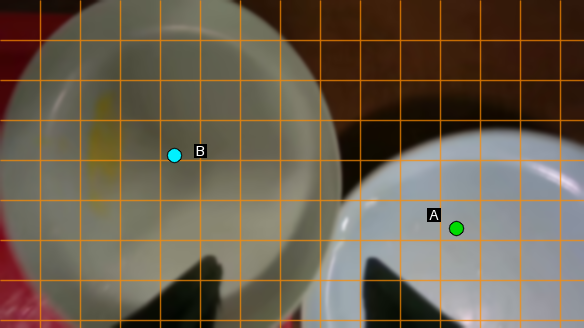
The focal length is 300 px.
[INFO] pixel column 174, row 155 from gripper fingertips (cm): 11
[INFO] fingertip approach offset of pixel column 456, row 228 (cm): 7
